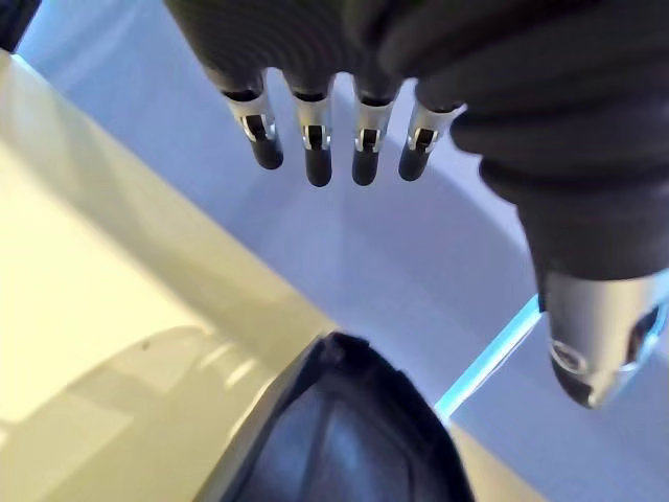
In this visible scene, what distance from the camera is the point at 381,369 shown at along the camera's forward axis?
0.151m

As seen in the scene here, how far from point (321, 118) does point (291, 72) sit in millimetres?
74

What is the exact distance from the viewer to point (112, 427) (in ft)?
0.334

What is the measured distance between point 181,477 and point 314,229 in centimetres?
48.0

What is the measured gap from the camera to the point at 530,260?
55.0 cm

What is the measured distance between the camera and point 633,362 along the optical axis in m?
0.102

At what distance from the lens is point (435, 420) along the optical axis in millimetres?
152

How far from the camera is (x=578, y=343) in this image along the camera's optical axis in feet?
0.331

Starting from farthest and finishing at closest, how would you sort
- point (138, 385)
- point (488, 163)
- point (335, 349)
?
point (335, 349) → point (138, 385) → point (488, 163)

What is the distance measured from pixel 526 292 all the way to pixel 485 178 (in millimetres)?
560

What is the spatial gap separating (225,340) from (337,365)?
0.194 feet

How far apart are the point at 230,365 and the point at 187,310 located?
0.037 metres

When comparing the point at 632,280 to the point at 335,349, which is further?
the point at 335,349

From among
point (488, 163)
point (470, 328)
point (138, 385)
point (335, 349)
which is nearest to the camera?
point (488, 163)

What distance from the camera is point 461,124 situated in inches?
2.40

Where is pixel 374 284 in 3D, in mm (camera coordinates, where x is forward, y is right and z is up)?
(565, 58, -26)

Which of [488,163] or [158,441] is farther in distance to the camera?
[158,441]

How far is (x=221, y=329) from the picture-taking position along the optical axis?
0.167 meters

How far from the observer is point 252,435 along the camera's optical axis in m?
0.092

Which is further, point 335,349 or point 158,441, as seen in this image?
point 335,349

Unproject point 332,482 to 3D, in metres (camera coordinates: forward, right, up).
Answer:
(0.101, -0.003, -0.066)

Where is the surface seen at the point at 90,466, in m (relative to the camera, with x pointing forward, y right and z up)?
(0.091, -0.071, -0.056)

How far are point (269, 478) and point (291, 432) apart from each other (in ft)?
0.049
